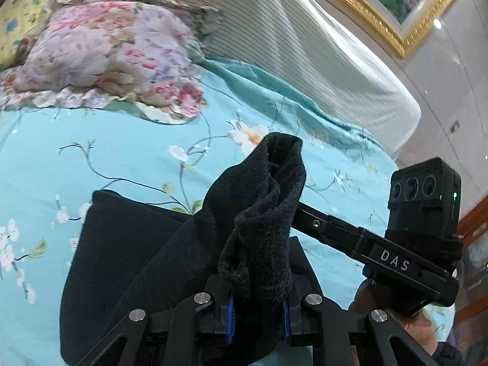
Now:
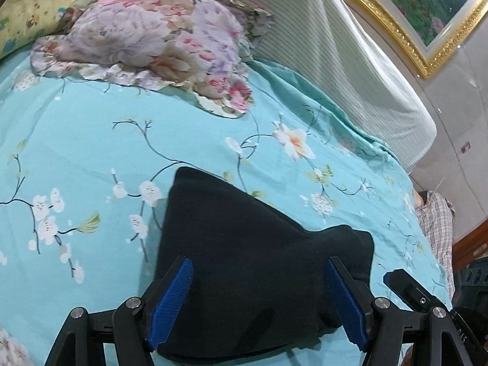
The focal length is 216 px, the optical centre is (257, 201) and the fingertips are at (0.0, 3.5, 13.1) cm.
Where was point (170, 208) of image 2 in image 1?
[84, 233]
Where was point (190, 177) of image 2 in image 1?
[100, 200]
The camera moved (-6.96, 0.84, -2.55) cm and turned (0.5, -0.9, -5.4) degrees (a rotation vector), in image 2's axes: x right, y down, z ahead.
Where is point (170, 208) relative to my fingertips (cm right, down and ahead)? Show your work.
In image 1: (84, 233)
Lens distortion: too large to triangulate
Depth: about 17.2 cm
Right of the camera: about -7.3 cm
Down from the camera: about 0.5 cm
Offset = (right, down, depth) - fingertips = (-7.3, 0.5, 17.2) - (0.0, 3.5, 13.1) = (-7.3, -3.0, 4.1) cm
Would closing now pinch that exact spot? no
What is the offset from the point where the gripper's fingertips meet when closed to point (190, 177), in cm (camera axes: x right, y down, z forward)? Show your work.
In image 1: (100, 200)
Lens distortion: too large to triangulate
Depth: about 19.2 cm
Right of the camera: about -6.3 cm
Down from the camera: about -2.3 cm
Offset = (right, down, depth) - fingertips = (-6.3, -2.3, 19.2) - (0.0, 3.5, 13.1) = (-6.3, -5.8, 6.1) cm
Would closing now pinch that exact spot? no
